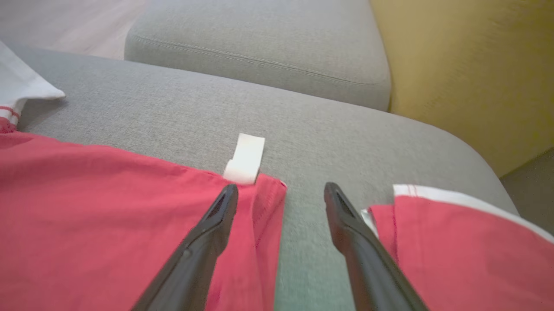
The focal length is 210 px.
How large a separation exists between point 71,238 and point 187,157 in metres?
0.094

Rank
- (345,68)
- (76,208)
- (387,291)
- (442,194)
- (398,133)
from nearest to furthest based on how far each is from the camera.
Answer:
1. (387,291)
2. (76,208)
3. (442,194)
4. (398,133)
5. (345,68)

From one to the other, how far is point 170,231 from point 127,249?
2.7 cm

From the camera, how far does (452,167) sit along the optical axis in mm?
248

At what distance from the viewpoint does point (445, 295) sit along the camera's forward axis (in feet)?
0.407

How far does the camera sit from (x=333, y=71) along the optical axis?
383mm

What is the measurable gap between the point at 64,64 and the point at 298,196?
33.0 centimetres

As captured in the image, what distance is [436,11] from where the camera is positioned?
0.353 metres

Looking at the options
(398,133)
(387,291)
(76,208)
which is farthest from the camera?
(398,133)

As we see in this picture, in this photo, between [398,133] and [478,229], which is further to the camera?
[398,133]

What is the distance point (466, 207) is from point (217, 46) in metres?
0.418

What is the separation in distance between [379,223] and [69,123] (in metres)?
0.281

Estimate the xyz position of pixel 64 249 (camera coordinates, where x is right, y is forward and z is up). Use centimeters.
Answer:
(-13.1, 12.5, -4.8)

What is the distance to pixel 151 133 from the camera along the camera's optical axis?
194mm

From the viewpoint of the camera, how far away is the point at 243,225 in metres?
0.142

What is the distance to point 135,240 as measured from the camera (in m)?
0.135

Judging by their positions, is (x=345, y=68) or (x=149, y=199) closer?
(x=149, y=199)

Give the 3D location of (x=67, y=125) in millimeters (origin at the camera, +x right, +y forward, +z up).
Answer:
(-190, 186, 43)

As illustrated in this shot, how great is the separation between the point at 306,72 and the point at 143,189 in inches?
13.12

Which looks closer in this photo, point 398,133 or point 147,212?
point 147,212

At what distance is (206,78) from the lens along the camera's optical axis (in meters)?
0.286

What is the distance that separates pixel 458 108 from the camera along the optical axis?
344mm

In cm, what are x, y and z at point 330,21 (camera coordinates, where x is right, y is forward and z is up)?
(11.3, 44.7, 32.2)
